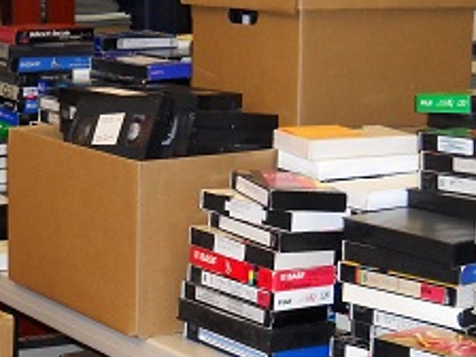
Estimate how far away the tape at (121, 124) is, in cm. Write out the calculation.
Endpoints: (70, 121), (177, 128)
True span ≈ 16.8 cm
Apparent span = sqrt((177 - 70)^2 + (128 - 121)^2) = 107 px
Focal length ≈ 1240 px
Distance = focal length * true span / apparent span = 1240 * 16.8 / 107 = 194.7 cm
